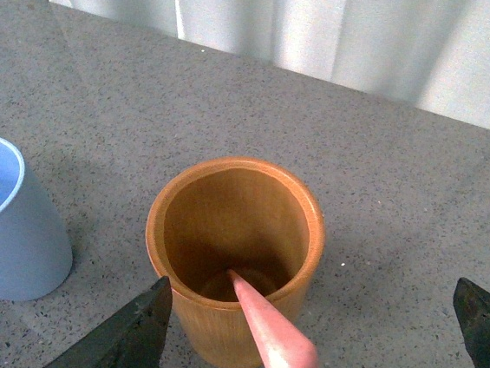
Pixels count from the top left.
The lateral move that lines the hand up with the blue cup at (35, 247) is 15.4 cm to the left.
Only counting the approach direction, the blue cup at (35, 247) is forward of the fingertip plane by 9.0 cm.
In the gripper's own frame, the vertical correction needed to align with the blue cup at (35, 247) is 5.3 cm down.
